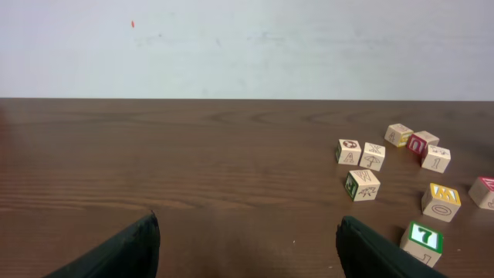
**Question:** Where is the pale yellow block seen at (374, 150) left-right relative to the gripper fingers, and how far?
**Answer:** Estimate: 0.192 meters right.

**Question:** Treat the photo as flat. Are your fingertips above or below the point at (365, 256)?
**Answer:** The fingertips appear above the point at (365, 256) in the photo.

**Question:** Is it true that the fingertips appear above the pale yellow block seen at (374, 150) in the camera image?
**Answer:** No.

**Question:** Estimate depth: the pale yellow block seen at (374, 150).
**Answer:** Roughly 0.380 meters.

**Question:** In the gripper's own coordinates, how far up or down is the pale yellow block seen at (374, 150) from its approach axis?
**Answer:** It's 0.111 meters down.

